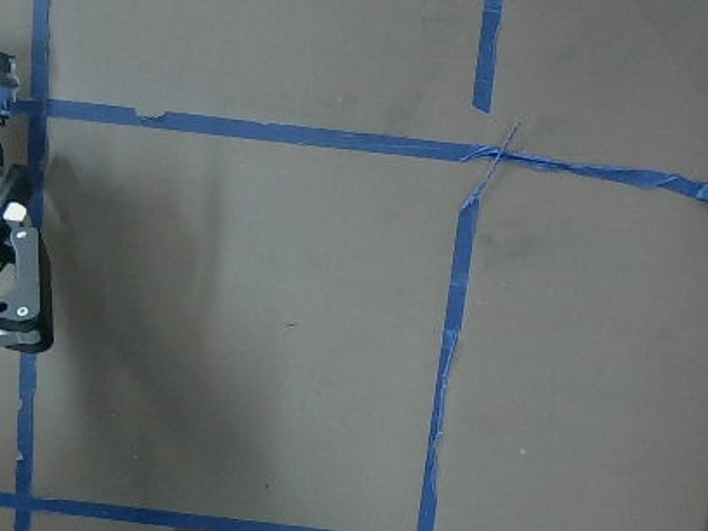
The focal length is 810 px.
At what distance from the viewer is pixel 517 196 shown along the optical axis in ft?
1.435

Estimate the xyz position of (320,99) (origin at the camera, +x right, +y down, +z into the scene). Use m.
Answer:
(-0.018, -0.090, 0.437)

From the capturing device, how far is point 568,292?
445 millimetres

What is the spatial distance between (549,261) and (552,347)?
0.164 feet

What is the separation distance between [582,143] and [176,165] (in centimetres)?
22.2

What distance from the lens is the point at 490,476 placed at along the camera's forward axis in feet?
1.535

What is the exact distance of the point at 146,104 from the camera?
0.444 metres

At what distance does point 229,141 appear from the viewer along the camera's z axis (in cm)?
44.5

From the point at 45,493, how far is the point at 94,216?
0.172 metres

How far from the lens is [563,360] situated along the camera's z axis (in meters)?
0.452

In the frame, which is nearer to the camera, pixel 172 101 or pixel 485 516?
pixel 172 101

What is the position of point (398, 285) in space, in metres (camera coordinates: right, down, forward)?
(0.025, 0.011, 0.452)

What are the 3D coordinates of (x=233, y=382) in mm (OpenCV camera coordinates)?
(-69, 67, 470)

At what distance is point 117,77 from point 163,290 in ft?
0.394

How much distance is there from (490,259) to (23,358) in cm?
27.5

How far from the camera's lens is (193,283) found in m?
0.461

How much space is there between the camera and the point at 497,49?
424 millimetres

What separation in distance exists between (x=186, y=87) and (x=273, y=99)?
48mm

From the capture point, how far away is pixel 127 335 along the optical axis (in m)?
0.470

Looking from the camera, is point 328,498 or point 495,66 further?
point 328,498
